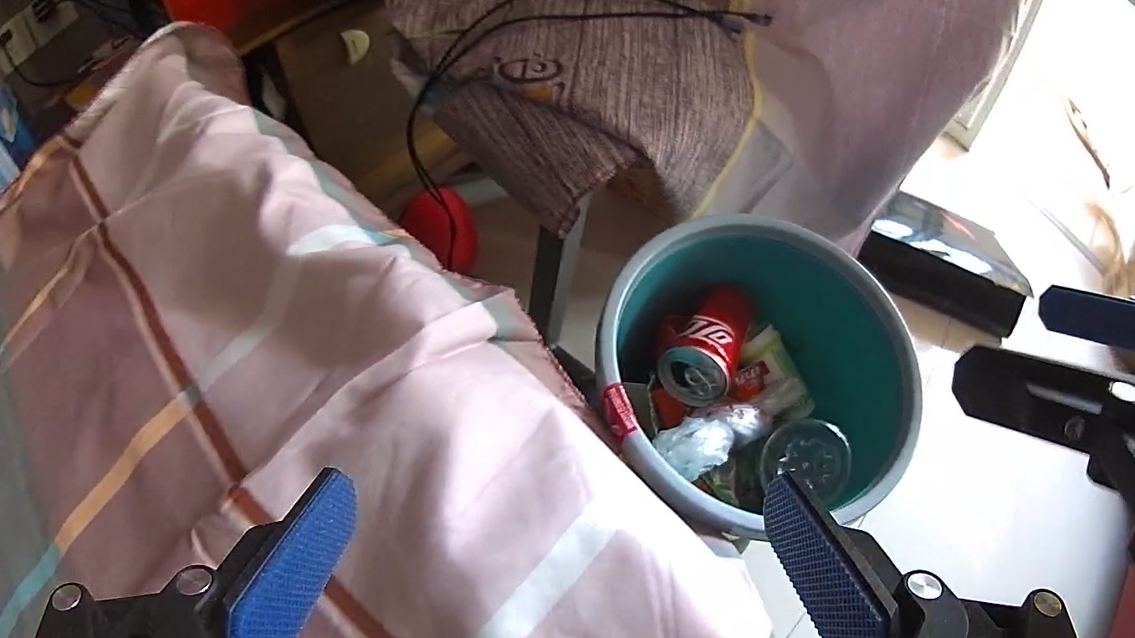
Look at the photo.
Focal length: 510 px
Q: Tell me how wide the can near (698, 368) is. Answer in centimeters.
A: 4.9 cm
Q: How far from the camera would you say the teal trash bin near (843, 330) is, in centimeters?
A: 37.3 cm
